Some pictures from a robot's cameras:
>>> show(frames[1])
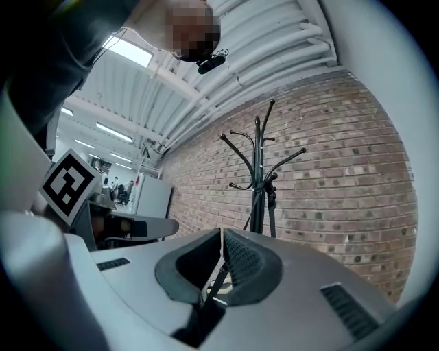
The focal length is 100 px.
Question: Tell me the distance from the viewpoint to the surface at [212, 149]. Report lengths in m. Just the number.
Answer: 1.30

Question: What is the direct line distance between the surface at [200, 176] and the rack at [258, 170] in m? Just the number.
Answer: 0.98

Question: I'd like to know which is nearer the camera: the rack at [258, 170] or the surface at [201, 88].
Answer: rack at [258, 170]

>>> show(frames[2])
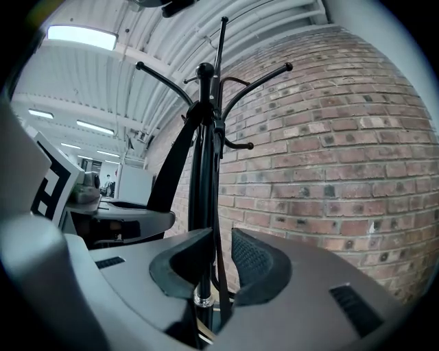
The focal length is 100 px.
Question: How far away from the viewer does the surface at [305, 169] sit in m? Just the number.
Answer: 0.30

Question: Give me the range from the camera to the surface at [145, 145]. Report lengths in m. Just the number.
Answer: 2.91

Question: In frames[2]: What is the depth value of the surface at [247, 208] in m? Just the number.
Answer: 0.43

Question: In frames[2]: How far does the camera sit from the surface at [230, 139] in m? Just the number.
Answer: 0.57

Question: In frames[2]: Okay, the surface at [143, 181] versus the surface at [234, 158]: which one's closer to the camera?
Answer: surface at [234, 158]

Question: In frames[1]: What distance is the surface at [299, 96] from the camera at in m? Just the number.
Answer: 0.65

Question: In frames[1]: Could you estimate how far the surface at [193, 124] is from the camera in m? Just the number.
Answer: 1.66

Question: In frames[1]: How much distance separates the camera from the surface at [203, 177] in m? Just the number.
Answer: 1.23

